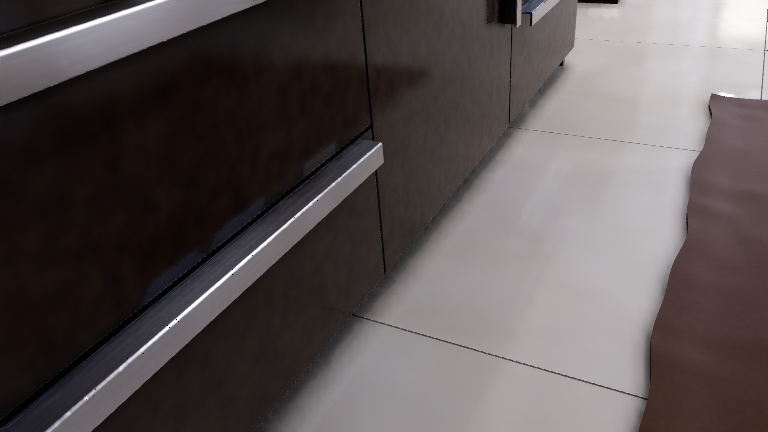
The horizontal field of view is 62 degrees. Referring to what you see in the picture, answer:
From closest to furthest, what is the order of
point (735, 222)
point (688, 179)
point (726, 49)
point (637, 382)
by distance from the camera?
point (637, 382) < point (735, 222) < point (688, 179) < point (726, 49)

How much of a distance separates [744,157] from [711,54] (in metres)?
0.57

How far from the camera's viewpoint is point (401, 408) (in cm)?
66.3

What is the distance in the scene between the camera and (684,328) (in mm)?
719

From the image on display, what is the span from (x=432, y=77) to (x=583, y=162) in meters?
0.41

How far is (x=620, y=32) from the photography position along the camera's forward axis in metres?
1.72

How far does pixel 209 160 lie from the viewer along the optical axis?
47.6cm

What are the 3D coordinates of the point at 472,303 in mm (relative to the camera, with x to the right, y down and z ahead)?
(110, 108, 799)

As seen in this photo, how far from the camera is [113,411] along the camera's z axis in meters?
0.44

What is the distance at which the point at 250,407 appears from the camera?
584mm

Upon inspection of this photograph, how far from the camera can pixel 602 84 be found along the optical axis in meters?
1.40

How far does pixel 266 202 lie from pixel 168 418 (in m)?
0.19

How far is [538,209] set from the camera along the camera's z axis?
0.98 metres

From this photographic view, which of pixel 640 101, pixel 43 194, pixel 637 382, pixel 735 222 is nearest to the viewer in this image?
pixel 43 194

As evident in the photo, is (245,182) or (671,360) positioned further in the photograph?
(671,360)

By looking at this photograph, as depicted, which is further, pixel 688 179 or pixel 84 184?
pixel 688 179

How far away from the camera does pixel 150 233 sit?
0.44m

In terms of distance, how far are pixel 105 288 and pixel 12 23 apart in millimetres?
173

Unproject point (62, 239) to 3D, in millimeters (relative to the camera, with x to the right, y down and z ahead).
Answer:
(-188, 14, 377)

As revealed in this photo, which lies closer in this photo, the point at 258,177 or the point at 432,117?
the point at 258,177

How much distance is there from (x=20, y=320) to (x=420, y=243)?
615 mm

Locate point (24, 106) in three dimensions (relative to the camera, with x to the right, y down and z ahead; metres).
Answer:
(-0.191, -0.058, 0.342)

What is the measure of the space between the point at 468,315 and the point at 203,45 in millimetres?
467
